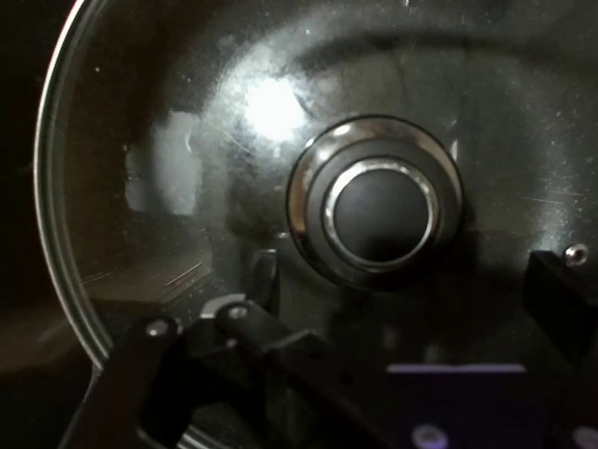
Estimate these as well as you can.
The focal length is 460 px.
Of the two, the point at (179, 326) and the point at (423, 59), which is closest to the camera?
Should be the point at (179, 326).
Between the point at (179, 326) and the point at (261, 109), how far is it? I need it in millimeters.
Estimated: 157 millimetres.
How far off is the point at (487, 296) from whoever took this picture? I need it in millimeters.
Somewhere near 239 millimetres.
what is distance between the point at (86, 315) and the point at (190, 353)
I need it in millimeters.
About 126 millimetres, straight-line.
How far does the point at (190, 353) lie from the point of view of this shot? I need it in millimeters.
The point at (190, 353) sits about 110 millimetres away.
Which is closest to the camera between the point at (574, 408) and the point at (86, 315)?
Going with the point at (574, 408).
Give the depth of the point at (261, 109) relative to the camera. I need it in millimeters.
Roughly 243 millimetres.
